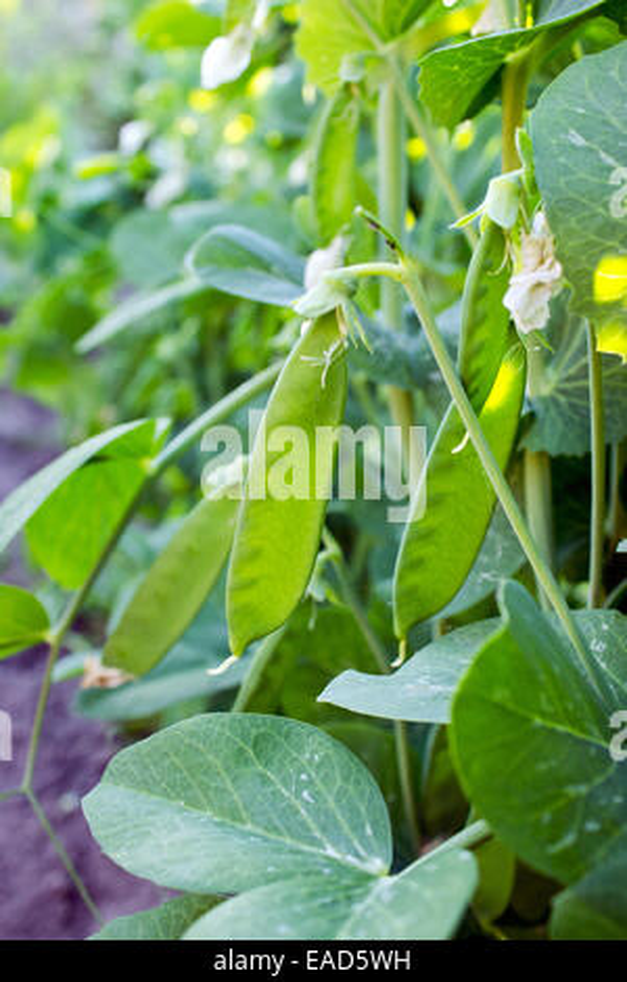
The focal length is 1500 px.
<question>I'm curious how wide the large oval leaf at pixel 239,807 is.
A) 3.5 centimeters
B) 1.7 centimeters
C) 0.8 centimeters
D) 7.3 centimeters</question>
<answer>A</answer>
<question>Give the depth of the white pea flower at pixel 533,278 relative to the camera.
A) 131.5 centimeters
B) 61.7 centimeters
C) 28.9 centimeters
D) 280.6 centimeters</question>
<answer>C</answer>
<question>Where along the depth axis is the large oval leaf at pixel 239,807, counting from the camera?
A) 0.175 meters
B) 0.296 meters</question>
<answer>B</answer>
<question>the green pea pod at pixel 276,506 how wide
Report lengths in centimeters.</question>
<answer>1.6 centimeters.</answer>
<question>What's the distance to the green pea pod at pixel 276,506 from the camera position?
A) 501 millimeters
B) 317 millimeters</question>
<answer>B</answer>
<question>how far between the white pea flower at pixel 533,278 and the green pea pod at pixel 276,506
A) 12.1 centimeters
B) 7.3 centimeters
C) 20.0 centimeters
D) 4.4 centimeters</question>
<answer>B</answer>
